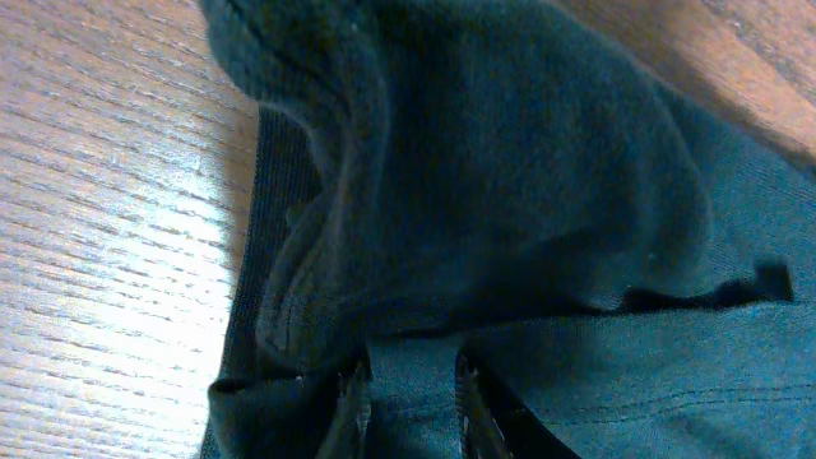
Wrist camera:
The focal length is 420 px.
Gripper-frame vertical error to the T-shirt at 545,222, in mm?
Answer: Move the gripper 33 mm up.
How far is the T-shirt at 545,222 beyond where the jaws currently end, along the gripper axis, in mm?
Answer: It's 13 mm.
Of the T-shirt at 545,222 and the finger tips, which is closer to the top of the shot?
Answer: The T-shirt at 545,222 is nearer the top of the shot than the finger tips.
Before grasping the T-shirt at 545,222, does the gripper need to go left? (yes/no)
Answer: No.
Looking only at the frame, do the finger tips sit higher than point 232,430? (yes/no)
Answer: Yes.
